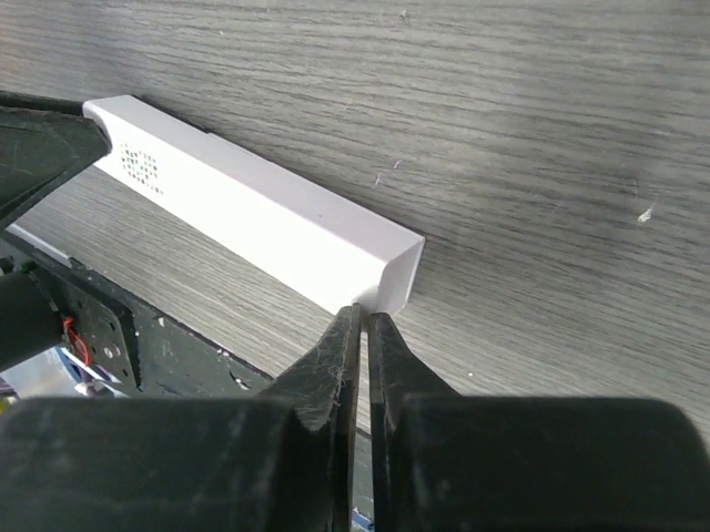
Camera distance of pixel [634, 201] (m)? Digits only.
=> 0.112
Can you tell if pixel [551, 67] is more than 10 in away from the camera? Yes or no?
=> No.
